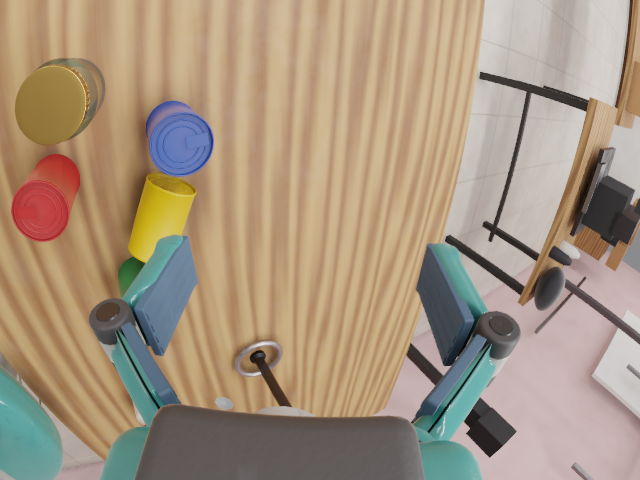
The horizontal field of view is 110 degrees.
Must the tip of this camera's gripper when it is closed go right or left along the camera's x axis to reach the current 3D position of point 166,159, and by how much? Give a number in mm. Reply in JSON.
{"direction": "left", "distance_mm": 150}

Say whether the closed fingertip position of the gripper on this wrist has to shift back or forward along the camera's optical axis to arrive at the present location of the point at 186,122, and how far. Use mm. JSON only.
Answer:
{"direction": "forward", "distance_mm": 161}

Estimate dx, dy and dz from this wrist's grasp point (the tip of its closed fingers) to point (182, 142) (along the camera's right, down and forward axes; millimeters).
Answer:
(-133, -107, 169)

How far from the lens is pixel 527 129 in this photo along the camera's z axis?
2.367 m

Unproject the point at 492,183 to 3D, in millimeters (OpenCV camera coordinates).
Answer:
(1404, -460, 2433)

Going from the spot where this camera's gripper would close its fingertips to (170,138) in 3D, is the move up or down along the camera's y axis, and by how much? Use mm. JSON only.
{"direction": "up", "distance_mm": 110}

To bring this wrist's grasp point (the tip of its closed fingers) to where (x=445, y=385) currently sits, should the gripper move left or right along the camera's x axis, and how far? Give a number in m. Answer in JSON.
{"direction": "right", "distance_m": 0.037}

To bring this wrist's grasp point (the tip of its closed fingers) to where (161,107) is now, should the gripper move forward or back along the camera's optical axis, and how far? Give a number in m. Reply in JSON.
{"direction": "forward", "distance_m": 0.198}

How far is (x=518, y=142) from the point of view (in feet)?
6.302

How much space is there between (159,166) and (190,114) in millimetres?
61

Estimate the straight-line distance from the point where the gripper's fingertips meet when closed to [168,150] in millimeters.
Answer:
242

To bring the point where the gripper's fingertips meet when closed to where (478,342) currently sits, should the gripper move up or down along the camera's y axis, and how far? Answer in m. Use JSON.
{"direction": "down", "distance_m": 0.020}

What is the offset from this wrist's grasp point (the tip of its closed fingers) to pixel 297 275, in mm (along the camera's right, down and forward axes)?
(-37, 57, 482)

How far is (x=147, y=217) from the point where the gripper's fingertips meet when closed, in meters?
0.304

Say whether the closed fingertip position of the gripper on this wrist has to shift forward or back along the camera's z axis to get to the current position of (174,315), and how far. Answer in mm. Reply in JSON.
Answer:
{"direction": "back", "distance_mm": 21}

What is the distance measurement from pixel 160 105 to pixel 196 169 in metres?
0.111

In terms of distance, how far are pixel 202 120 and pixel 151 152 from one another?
0.197ft

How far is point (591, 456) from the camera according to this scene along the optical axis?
1.737 meters

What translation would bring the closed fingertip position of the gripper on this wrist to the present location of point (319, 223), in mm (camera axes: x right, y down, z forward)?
(5, -38, 447)

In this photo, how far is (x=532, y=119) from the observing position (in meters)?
2.343
